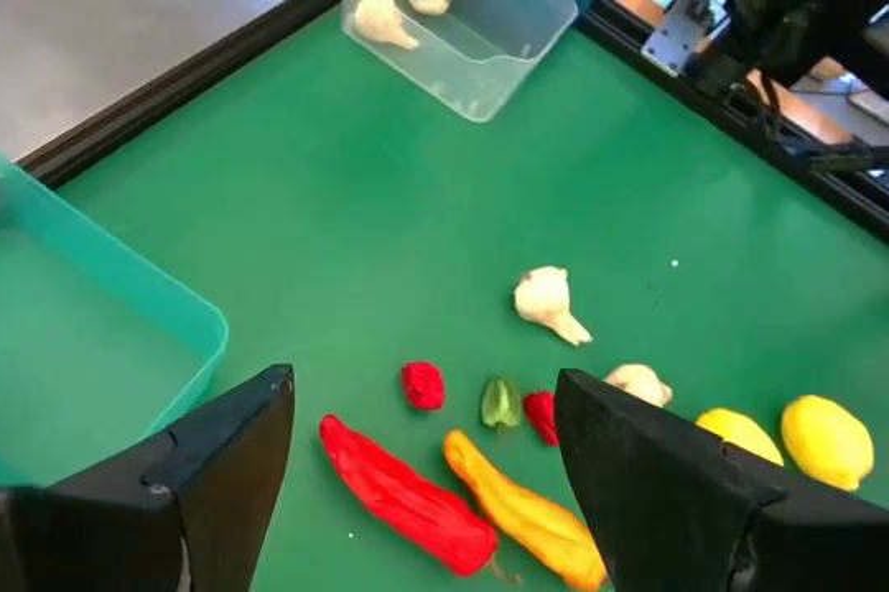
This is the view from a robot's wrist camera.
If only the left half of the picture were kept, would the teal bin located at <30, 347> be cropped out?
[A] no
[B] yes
A
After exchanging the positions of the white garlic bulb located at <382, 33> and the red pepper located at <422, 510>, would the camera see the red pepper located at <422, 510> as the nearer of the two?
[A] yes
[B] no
B
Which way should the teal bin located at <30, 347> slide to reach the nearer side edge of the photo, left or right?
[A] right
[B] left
B
